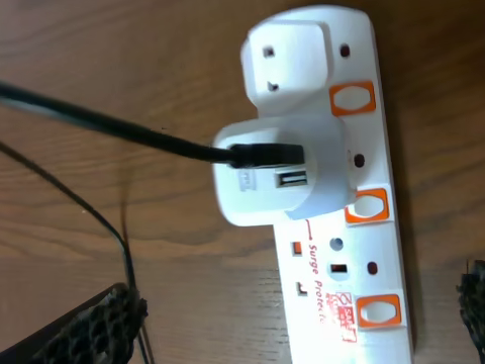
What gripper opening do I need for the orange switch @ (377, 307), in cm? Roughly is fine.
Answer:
about 2 centimeters
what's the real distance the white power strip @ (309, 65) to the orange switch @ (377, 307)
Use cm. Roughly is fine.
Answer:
about 13 centimeters
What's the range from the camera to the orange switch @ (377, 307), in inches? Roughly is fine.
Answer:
about 6 inches
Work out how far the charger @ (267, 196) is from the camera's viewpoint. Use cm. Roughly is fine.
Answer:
about 15 centimeters
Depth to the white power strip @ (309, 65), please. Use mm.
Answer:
about 162 millimeters
